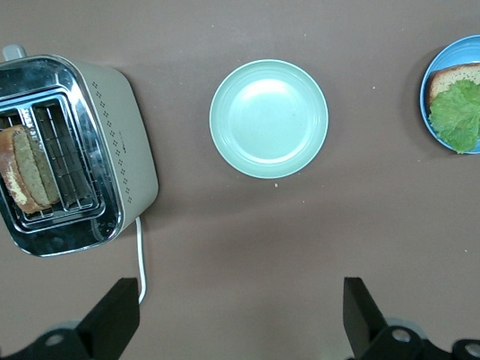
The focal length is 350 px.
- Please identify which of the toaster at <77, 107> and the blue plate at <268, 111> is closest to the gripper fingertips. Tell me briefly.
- Nearer: the toaster
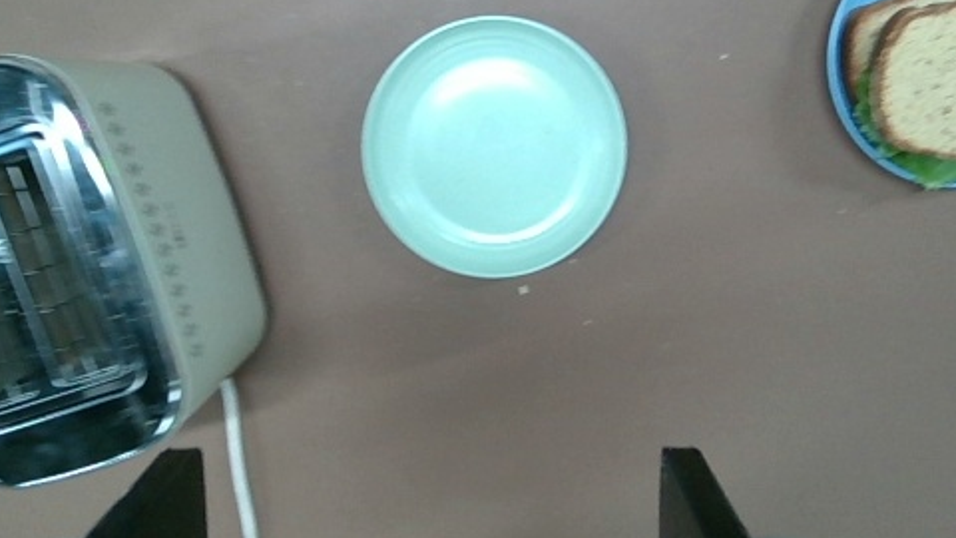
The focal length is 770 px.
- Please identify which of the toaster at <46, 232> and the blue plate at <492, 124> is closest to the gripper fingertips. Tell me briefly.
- Nearer: the toaster
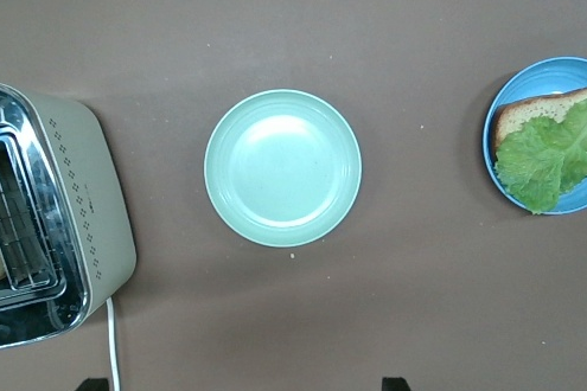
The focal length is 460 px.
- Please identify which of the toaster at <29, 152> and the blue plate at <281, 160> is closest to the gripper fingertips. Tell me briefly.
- Nearer: the toaster
